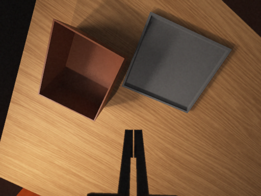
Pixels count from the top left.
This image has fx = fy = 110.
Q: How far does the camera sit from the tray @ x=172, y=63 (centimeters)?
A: Maybe 31.2 centimeters.
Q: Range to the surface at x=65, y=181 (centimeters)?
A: 55.5 centimeters.
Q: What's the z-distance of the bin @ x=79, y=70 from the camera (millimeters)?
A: Roughly 342 millimeters.
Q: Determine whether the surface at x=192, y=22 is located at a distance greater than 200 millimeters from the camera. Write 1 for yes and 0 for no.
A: 1
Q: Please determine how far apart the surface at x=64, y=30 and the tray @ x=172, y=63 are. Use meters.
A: Roughly 0.285 meters in a straight line.
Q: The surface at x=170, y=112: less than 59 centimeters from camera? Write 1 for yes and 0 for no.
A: 1
